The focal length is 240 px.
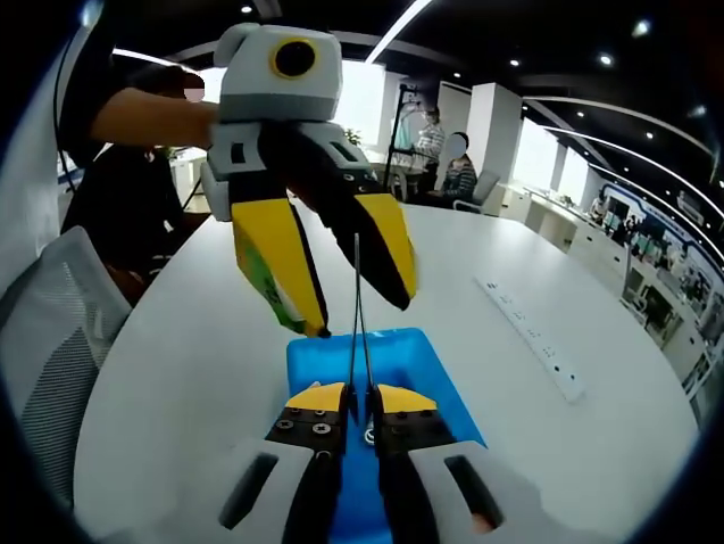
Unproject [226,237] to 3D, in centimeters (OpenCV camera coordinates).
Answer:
(-28.3, -7.4, 44.3)

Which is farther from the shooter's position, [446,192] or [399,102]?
[446,192]

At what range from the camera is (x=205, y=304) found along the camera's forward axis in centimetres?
27.2

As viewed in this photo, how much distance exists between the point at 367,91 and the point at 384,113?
504 millimetres

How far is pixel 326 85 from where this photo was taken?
4.40 inches

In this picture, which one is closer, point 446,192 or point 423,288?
point 423,288

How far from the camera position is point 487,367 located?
0.240 meters

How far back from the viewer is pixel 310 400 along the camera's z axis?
0.086 metres

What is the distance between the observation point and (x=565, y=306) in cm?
36.8

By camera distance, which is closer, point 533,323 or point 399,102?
point 533,323

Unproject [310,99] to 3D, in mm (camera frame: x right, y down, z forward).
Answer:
(-31, -103, 114)

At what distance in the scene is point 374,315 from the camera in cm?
30.1

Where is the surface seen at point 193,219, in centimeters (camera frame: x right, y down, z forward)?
(-66.0, -21.1, 75.9)

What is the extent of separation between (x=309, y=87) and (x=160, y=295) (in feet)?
1.131

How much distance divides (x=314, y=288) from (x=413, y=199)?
7.771 ft

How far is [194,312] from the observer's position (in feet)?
0.837

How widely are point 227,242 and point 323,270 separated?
21.9cm

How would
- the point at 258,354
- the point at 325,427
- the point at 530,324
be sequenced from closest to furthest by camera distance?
the point at 325,427 → the point at 258,354 → the point at 530,324

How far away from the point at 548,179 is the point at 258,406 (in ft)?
20.506

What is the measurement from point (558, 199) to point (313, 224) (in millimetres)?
5548

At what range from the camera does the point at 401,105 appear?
5.299ft

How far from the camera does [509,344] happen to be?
0.899 feet

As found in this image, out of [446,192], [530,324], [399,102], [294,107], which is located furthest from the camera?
[446,192]
